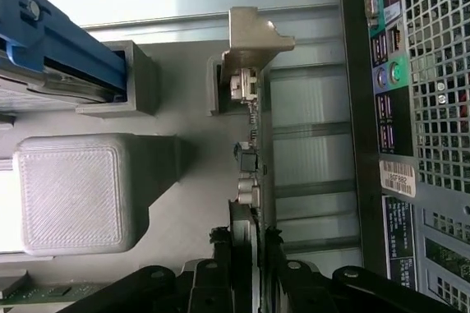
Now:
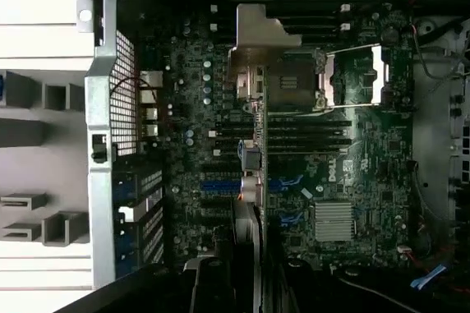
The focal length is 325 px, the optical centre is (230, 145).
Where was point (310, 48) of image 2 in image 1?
out of view
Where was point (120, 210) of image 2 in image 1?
out of view
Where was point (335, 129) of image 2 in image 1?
out of view
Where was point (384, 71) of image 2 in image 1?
out of view
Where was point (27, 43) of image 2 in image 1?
out of view
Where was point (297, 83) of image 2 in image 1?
out of view
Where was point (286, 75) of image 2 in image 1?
out of view
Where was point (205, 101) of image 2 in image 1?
out of view
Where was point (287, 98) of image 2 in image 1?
out of view
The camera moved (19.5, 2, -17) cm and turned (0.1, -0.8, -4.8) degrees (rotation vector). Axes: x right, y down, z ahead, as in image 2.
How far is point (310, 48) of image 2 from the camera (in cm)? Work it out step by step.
Same point in image 1: out of view, so can't triangulate
Depth ≈ 36.4 cm
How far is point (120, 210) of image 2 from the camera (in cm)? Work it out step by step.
Same point in image 1: out of view, so can't triangulate
Depth ≈ 26.5 cm
